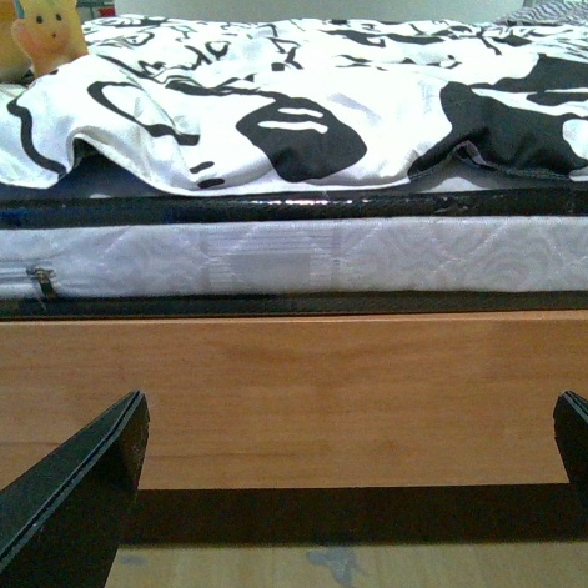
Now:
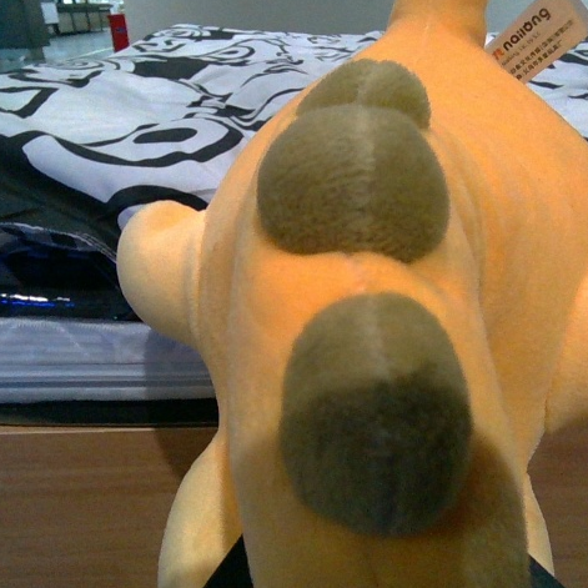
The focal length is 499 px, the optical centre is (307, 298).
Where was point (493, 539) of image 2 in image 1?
on the gripper
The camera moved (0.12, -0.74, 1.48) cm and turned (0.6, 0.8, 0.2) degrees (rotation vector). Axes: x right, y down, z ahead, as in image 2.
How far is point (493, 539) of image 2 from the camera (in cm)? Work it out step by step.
Match in image 1: it moves with the camera, so can't triangulate
Estimated depth ≈ 5.5 cm
